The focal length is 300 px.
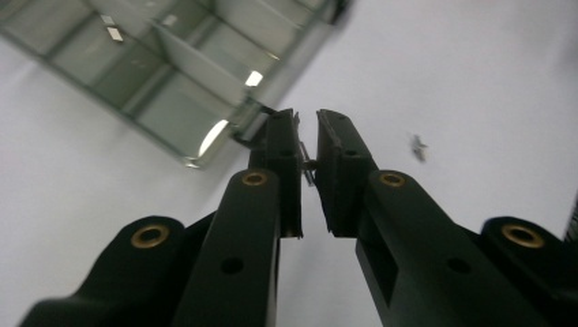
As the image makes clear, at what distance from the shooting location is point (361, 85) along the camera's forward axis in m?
0.217

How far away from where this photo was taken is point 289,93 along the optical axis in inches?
8.15

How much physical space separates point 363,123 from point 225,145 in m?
0.097

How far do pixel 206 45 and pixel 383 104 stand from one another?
133 millimetres

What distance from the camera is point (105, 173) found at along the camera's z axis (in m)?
0.177

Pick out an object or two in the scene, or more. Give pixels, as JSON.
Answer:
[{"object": "small metal pin", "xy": [308, 162]}]

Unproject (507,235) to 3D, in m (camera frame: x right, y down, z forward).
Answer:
(0.048, 0.016, 0.064)

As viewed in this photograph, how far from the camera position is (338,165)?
0.088 m

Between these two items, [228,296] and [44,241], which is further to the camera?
[44,241]

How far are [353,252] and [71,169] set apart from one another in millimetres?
180

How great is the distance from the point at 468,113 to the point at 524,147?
5.4 cm

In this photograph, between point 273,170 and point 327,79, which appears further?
point 327,79

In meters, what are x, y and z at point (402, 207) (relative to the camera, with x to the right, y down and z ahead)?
(0.027, 0.011, 0.071)

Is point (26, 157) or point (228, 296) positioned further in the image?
point (26, 157)

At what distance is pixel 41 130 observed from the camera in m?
0.176

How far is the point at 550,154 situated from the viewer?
0.773 feet

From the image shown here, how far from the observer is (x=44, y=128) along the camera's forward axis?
0.176m

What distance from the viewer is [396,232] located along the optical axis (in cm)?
6.5
